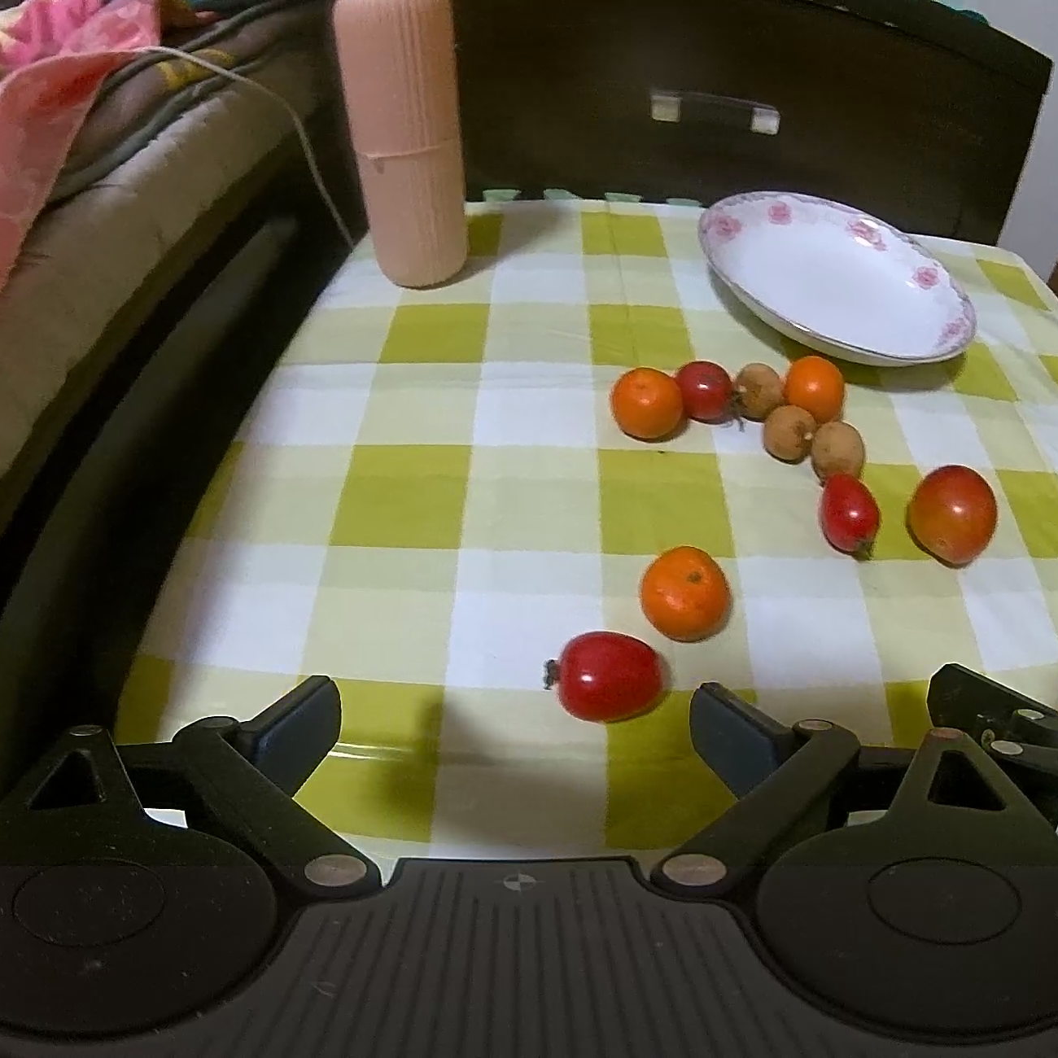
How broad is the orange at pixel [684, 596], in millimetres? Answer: 31 millimeters
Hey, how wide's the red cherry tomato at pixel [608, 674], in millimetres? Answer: 38 millimeters
